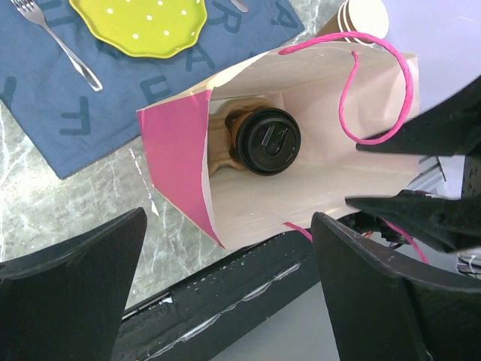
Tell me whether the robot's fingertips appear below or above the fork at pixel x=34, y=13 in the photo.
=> below
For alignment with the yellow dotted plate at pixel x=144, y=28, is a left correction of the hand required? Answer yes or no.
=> yes
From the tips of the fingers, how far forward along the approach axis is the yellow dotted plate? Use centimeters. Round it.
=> 38 cm
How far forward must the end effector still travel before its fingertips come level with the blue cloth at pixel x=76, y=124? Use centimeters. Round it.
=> 23 cm
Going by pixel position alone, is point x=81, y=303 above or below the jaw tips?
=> below
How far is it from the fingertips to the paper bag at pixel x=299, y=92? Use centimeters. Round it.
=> 31 cm
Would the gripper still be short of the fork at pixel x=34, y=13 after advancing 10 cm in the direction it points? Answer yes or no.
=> yes
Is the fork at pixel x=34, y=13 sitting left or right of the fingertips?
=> left
